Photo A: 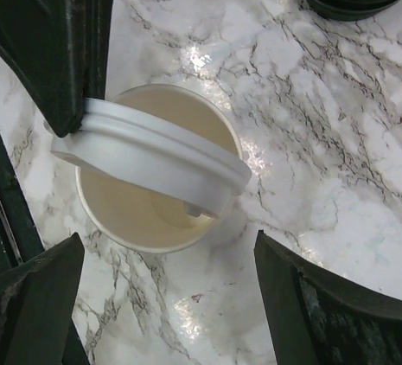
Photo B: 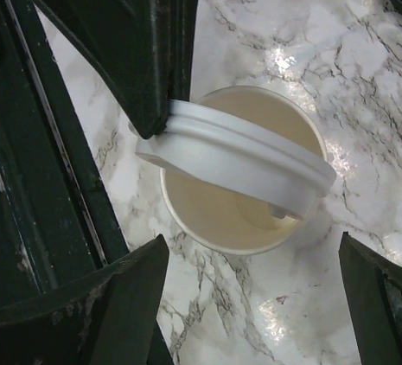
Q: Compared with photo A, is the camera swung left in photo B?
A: Yes.
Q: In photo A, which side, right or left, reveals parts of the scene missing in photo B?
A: Right.
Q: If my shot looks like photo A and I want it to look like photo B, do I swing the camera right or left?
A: Left.
